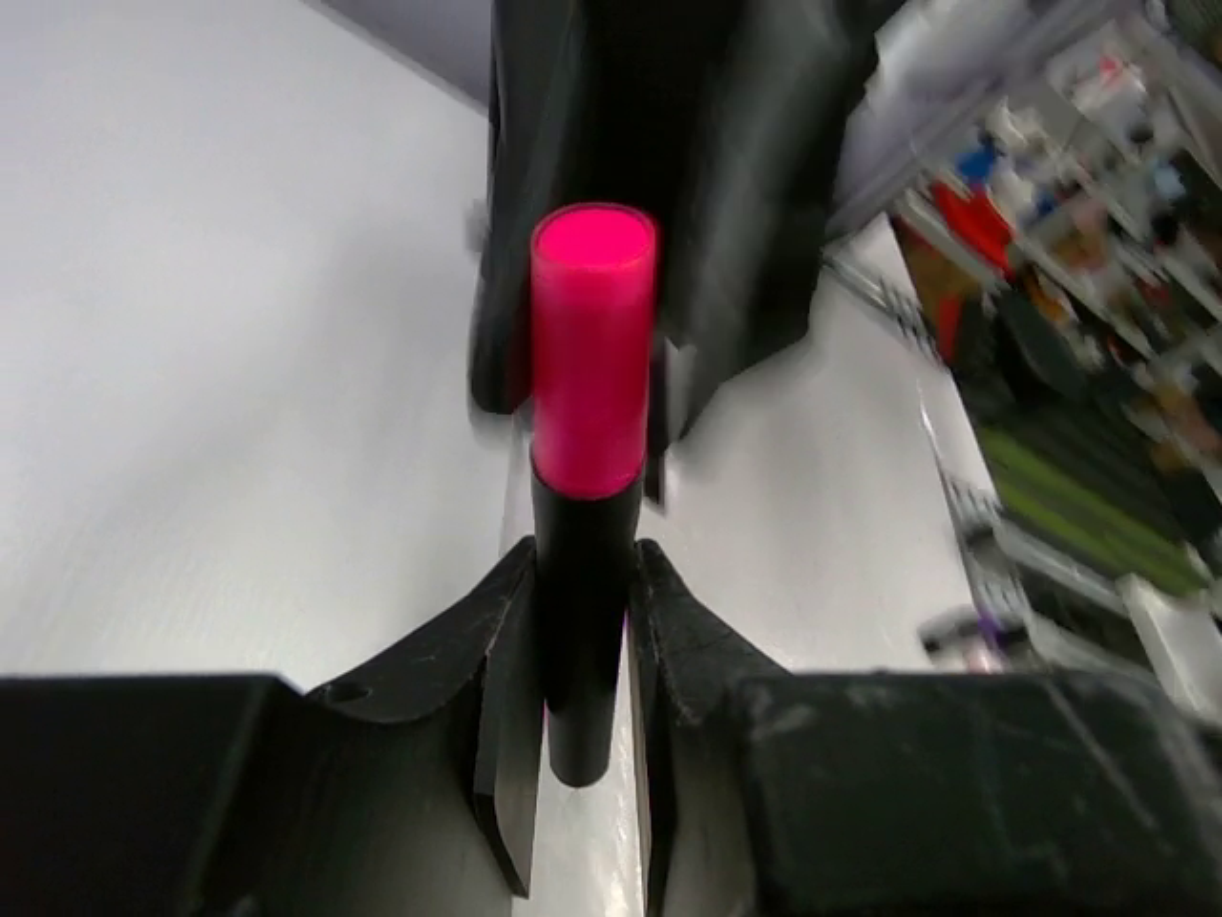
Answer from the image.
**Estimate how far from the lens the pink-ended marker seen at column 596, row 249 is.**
Estimated at 8.1cm.

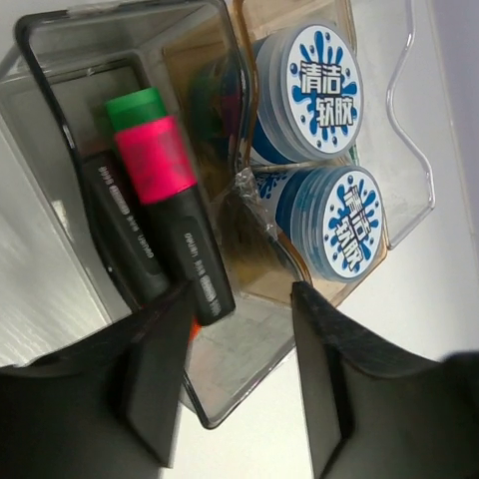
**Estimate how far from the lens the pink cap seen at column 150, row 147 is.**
Estimated at 16.4cm.

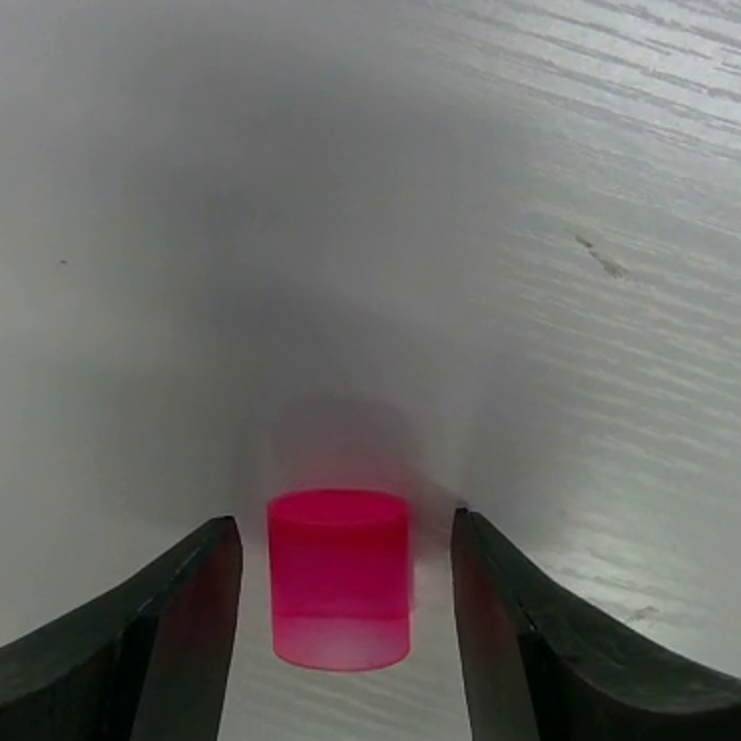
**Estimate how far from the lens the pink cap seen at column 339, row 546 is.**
Estimated at 13.8cm.

